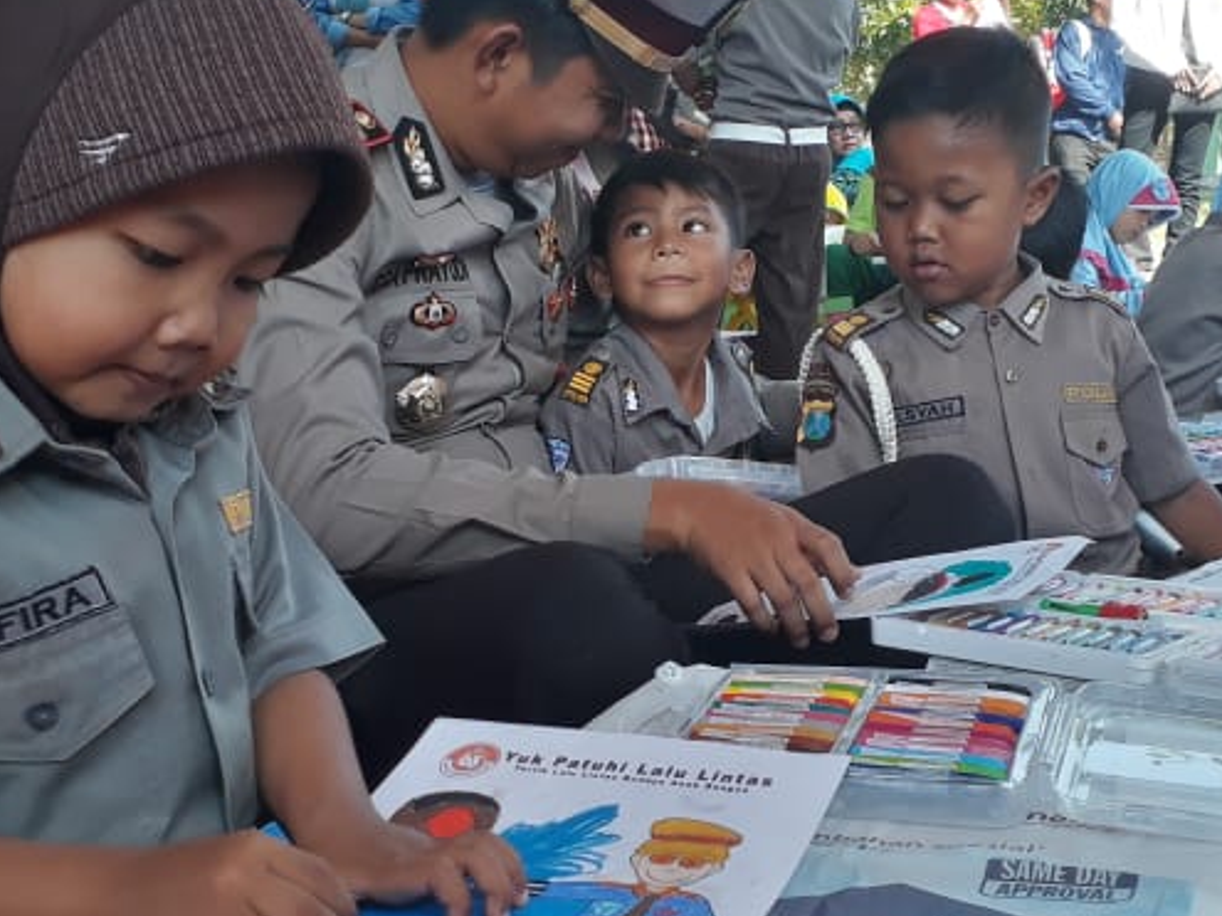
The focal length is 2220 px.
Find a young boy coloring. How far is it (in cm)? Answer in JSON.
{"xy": [998, 324], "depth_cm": 193.9}
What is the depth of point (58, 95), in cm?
92.4
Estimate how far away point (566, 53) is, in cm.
151.1
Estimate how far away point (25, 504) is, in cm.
97.9
